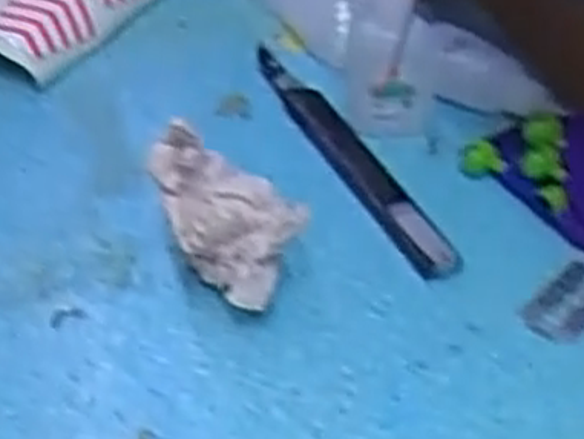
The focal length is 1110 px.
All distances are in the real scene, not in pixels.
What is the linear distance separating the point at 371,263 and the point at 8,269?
0.13 meters

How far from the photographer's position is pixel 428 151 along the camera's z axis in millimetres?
452

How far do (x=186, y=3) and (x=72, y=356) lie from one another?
235 mm

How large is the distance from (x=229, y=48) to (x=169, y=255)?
0.15 metres

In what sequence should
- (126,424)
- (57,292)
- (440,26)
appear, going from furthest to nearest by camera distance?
(440,26), (57,292), (126,424)

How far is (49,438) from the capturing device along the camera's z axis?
0.34 meters

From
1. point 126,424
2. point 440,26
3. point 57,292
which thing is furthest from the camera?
point 440,26

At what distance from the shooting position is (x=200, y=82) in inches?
19.19

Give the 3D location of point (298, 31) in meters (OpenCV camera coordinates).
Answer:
(0.003, -0.088, 0.516)

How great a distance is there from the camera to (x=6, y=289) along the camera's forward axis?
1.296 feet

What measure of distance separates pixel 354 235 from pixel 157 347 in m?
0.09

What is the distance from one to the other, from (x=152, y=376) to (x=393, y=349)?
0.08 metres

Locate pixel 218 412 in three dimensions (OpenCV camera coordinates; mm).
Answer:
(-23, 61, 352)

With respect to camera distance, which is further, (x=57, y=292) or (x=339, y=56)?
(x=339, y=56)

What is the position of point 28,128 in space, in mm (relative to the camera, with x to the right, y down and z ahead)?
(-113, -39, 470)

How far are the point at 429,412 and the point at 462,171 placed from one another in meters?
0.12

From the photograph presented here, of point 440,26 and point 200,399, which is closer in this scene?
point 200,399

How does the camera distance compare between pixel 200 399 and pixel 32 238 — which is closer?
pixel 200 399

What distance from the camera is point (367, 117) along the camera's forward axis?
45.9 centimetres

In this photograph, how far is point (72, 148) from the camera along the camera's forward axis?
454 millimetres

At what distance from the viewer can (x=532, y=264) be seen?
401mm

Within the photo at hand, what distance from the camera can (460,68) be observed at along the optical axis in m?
0.47

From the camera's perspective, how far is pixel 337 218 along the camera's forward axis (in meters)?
0.42
